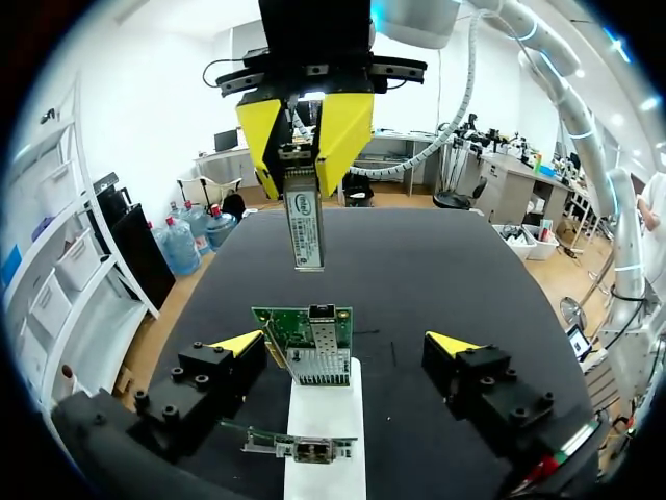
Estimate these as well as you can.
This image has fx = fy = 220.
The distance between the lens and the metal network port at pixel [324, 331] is 5.3 in.
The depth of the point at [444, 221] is 20.4 in.
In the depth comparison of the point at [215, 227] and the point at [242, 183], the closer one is the point at [215, 227].
